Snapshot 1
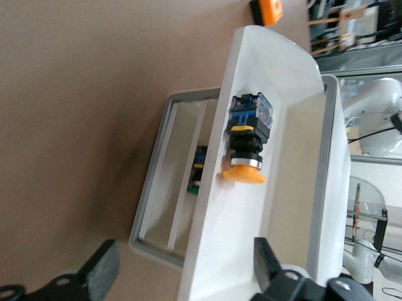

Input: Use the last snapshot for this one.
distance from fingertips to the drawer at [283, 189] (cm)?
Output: 20.4
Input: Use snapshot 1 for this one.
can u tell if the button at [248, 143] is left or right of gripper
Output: right
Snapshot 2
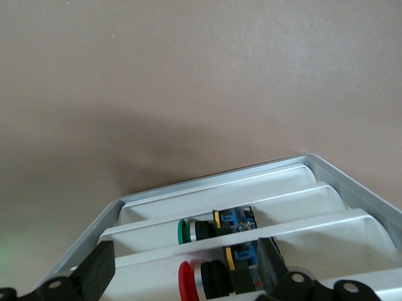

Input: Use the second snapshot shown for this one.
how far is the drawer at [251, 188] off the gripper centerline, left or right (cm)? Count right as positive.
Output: 7.2
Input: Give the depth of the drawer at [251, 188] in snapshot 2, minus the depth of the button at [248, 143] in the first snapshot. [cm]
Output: 9.0
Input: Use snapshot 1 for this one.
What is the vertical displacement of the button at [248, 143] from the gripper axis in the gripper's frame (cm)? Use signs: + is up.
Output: 6.6
